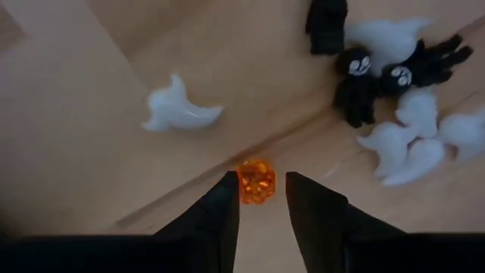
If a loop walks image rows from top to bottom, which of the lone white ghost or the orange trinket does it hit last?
the orange trinket
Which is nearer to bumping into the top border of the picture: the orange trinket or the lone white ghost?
the lone white ghost
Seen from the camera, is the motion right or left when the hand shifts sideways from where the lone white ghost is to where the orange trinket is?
right
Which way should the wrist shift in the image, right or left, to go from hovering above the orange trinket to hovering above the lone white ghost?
left
